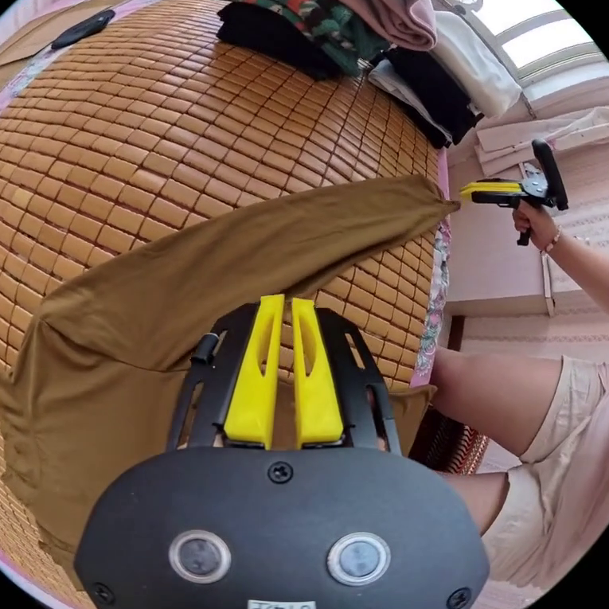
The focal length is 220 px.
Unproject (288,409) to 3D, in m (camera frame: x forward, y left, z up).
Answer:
(0.264, 0.019, -0.131)

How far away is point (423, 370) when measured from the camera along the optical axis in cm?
41.6

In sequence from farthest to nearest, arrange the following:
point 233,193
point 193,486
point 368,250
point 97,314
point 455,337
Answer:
1. point 455,337
2. point 368,250
3. point 233,193
4. point 97,314
5. point 193,486

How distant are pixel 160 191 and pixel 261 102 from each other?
239 mm

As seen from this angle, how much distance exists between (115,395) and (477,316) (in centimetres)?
198.9

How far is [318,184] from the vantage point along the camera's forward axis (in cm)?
31.8

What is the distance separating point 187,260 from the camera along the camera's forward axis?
8.98 inches

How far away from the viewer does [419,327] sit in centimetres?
40.4

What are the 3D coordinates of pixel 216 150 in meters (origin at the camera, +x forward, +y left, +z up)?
(0.255, 0.120, 0.216)

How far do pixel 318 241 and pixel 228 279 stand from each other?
13.2 cm

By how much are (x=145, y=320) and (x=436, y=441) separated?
896mm

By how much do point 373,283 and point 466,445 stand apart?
2.392 feet

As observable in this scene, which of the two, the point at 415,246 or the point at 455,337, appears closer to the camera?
the point at 415,246

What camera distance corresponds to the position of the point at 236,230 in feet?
0.835

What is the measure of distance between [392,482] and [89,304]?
291 millimetres

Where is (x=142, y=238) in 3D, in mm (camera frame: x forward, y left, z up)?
(215, 189, 77)

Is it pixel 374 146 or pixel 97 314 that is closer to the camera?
pixel 97 314

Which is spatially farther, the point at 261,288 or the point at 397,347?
the point at 397,347

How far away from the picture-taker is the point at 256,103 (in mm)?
282

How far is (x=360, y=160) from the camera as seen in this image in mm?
361

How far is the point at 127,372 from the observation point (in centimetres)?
19.2

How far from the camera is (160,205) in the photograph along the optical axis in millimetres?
223

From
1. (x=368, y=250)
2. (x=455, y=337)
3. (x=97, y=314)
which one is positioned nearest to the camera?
(x=97, y=314)
